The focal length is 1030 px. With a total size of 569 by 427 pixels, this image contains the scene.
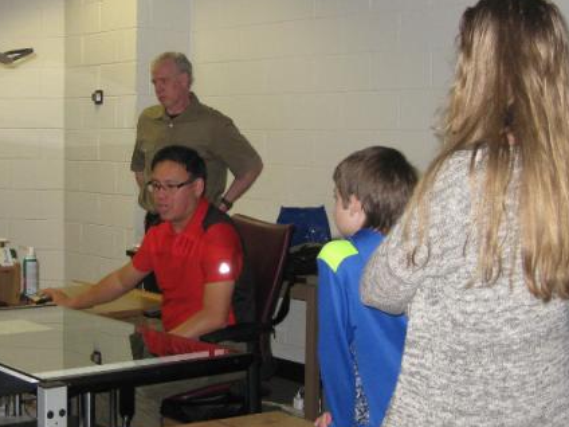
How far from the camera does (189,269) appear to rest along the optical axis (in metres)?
3.50

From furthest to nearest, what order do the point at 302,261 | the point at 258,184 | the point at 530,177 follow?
the point at 258,184
the point at 302,261
the point at 530,177

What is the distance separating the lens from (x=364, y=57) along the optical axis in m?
5.17

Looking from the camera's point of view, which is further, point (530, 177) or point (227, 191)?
point (227, 191)

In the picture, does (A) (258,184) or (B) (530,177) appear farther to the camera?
(A) (258,184)

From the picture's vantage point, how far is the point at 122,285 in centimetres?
378

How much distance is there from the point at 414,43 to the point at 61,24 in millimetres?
2718

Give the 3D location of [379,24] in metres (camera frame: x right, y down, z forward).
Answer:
(0.46, -0.93, 5.10)

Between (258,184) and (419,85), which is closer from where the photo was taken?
(419,85)

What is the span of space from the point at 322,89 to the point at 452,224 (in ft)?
12.9

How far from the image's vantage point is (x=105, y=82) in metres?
6.30

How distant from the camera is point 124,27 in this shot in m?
6.11

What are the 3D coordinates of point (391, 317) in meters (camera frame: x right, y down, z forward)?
(0.20, 0.19, 1.94)

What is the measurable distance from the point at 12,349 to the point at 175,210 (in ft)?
3.65

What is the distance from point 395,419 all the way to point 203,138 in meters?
3.87

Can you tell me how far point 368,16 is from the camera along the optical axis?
516 centimetres

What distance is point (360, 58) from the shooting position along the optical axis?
5192 mm

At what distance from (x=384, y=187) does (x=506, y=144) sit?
0.62m

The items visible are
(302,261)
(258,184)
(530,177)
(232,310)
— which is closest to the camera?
(530,177)

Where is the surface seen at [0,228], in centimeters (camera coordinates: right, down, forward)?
(-189, 10, 673)

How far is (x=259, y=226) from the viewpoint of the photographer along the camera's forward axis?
3748mm

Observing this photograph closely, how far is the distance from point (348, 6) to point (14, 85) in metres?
2.54

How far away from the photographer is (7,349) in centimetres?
252
